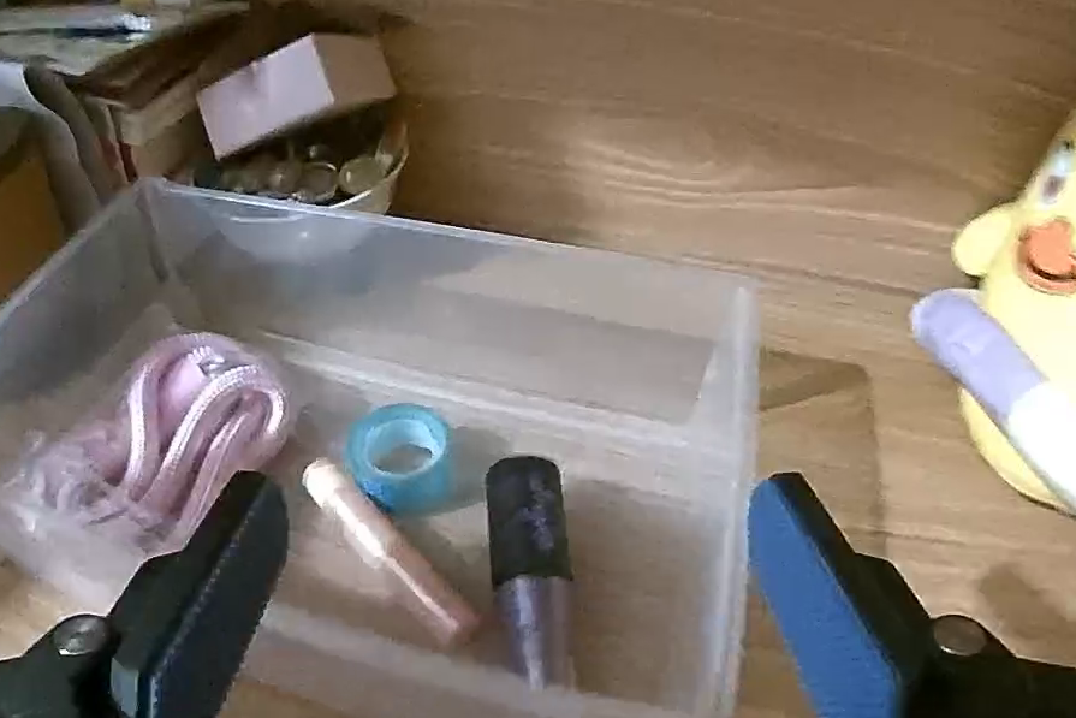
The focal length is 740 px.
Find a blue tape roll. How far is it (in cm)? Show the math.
Location: (391, 429)
Edge pixels: (398, 404), (398, 512)
Apparent size = 512 - 404 = 108 px
True size: about 4.0 cm
Depth = focal length * true size / apparent size = 740 * 4.0 / 108 = 27.4 cm
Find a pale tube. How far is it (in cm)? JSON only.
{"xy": [370, 532], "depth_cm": 23.8}
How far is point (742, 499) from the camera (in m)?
0.18
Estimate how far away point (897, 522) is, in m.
0.25
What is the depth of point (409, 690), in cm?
15.9
